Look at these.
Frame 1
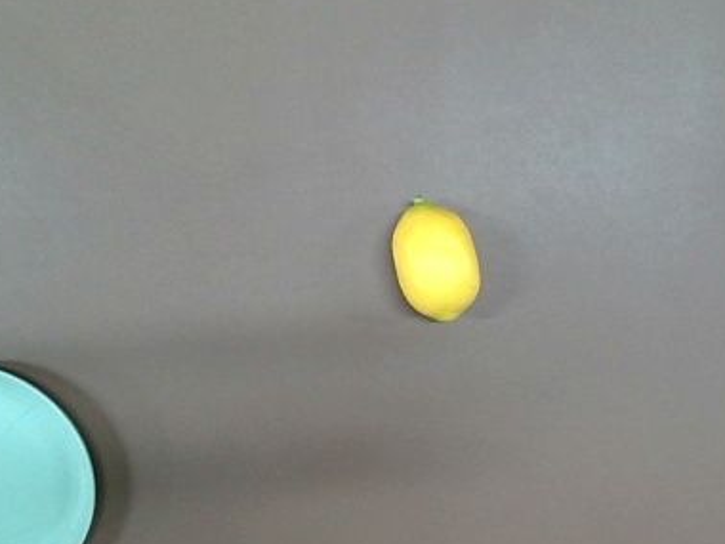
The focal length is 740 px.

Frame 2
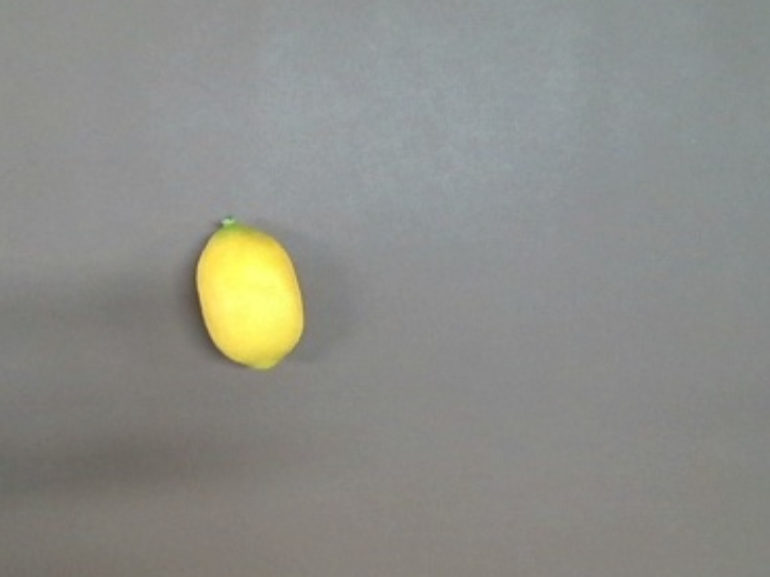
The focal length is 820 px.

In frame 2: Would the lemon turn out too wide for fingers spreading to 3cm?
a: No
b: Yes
b: Yes
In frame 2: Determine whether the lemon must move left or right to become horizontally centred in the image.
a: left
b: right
b: right
